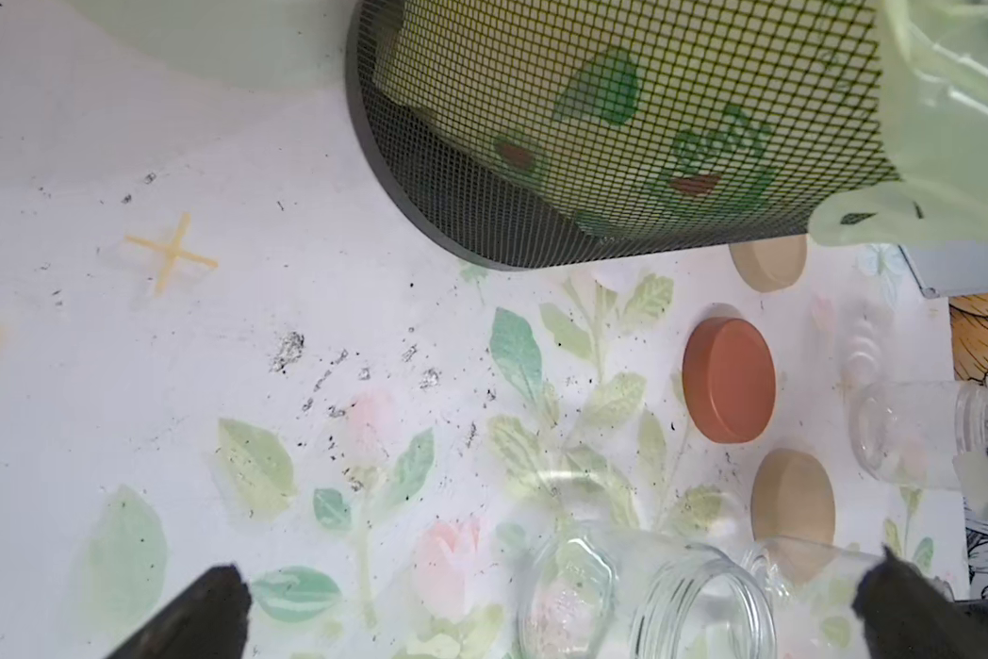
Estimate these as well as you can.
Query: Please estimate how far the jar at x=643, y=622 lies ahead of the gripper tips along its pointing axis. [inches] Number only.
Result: 4.6
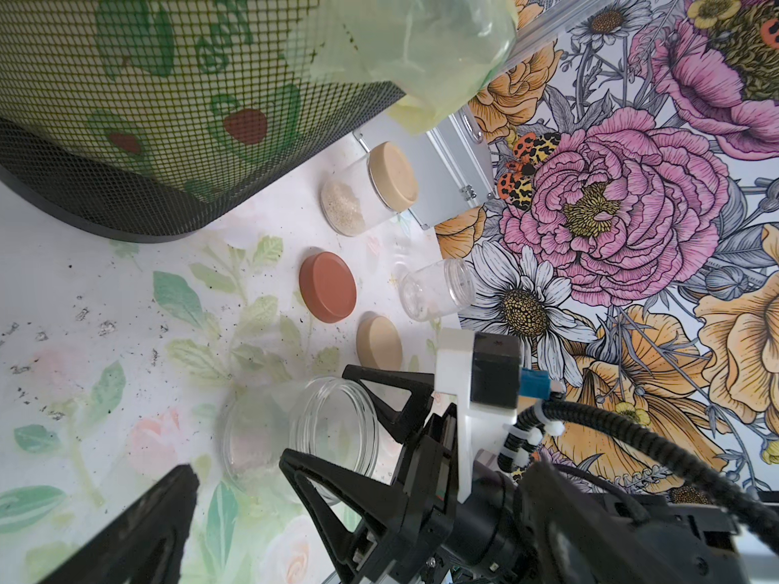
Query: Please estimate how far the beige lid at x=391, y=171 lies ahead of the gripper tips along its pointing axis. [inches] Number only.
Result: 14.9
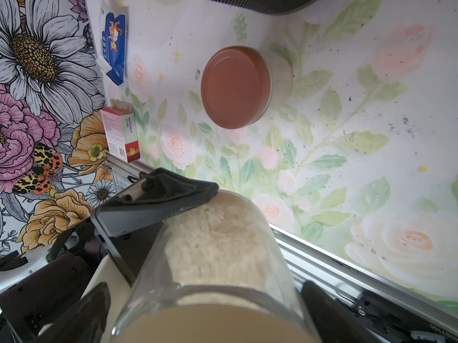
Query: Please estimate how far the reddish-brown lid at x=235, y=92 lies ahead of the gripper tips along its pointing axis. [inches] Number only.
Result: 6.7
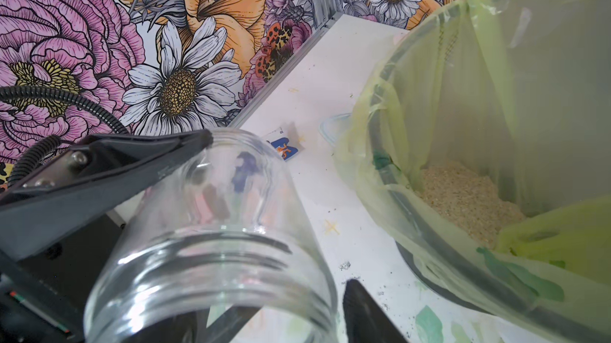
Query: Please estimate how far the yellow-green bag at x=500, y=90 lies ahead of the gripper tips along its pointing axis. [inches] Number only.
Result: 6.5
